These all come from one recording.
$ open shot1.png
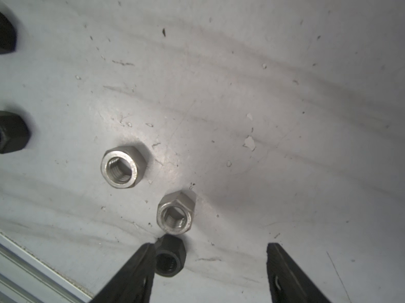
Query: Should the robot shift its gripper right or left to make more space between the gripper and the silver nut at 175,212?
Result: right
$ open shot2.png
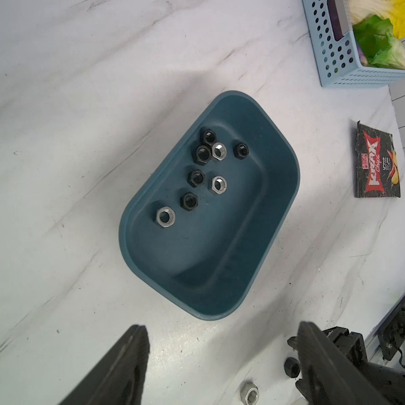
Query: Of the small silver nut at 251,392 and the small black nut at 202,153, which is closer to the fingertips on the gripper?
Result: the small black nut
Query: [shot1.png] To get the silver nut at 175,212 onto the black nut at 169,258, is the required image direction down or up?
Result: down
